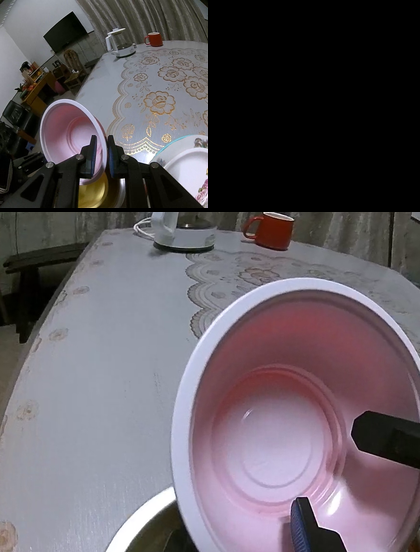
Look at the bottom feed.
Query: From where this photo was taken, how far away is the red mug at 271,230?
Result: 634 millimetres.
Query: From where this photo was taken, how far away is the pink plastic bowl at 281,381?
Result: 139 millimetres.
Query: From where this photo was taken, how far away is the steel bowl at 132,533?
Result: 124 millimetres.
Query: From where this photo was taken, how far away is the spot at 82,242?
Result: 1588 millimetres.
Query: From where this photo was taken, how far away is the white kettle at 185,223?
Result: 536 millimetres.
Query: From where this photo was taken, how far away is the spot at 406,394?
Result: 114 millimetres.
